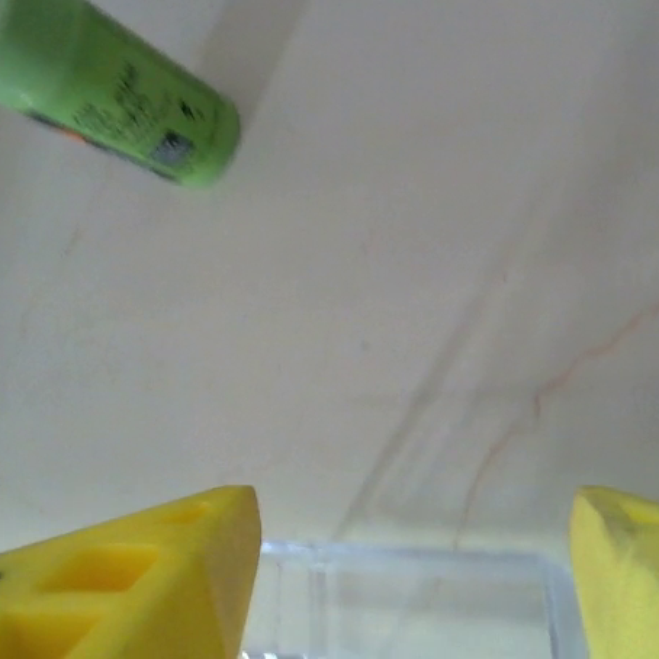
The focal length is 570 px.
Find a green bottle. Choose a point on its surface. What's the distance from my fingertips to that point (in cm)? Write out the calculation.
Where the fingertips would meet: pixel (416, 514), depth ≈ 9.4 cm
Green bottle: pixel (31, 48), depth ≈ 18.6 cm
Ahead = object depth − fingertip depth = 18.6 − 9.4 = 9.2 cm
Right of the fingertips ≈ -12.6 cm
Down from the fingertips ≈ -12.0 cm
Straight-line distance = √(ahead² + right² + down²) = √(9.2² + (-12.6)² + (-12.0)²) = 19.7 cm
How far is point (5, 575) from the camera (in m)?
0.063
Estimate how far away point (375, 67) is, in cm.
24.5
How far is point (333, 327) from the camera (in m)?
0.234
